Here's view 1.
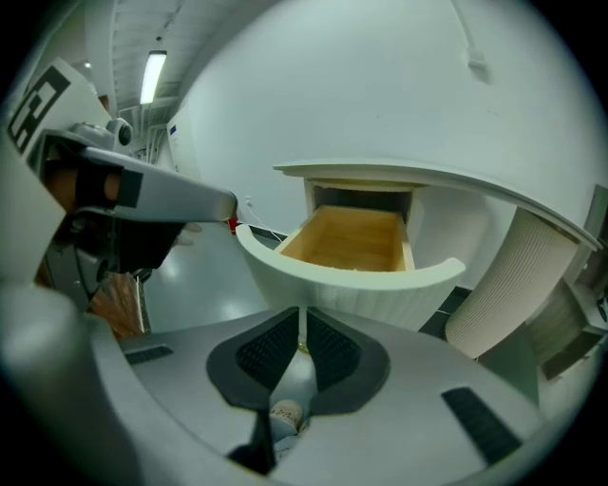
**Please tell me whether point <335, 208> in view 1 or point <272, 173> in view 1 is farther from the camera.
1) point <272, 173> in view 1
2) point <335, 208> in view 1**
1

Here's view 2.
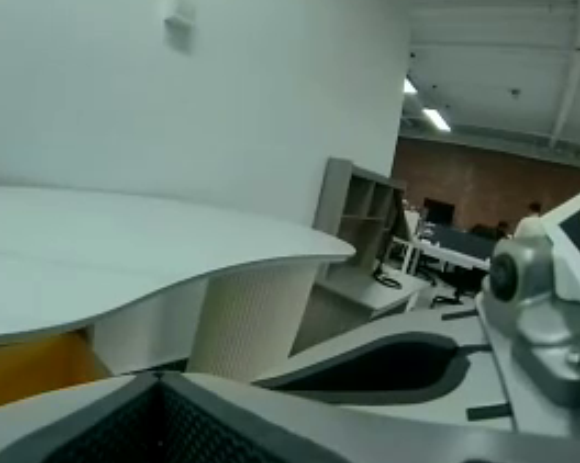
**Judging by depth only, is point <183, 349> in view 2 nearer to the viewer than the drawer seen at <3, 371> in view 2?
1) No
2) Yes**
1

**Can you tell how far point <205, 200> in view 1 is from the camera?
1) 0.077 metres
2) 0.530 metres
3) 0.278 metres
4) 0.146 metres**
1

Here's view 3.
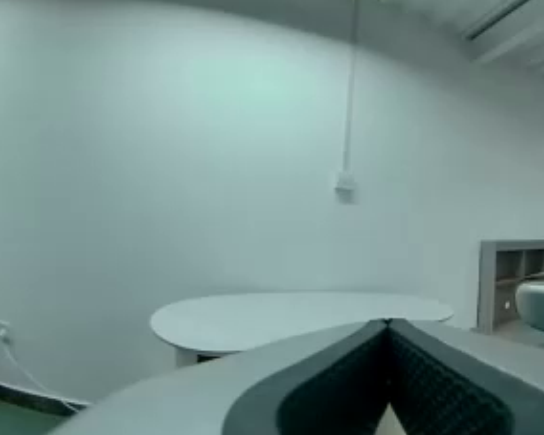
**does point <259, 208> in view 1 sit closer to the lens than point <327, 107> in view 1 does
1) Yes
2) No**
2

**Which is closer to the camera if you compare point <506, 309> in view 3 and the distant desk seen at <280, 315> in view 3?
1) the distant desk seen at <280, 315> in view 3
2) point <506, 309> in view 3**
1

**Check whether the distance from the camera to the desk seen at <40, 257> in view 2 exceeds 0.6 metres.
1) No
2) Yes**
1

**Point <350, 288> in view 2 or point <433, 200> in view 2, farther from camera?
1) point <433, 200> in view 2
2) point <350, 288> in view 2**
1

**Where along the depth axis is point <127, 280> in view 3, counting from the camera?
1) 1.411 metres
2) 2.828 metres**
1

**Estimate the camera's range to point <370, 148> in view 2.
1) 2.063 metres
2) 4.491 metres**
1

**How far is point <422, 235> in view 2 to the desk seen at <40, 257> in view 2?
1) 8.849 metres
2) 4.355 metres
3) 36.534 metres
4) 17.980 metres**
2

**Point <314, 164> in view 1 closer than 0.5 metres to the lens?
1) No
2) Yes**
2

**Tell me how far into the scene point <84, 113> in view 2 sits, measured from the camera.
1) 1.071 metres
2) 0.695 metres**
2

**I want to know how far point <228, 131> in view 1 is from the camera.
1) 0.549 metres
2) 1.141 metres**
2

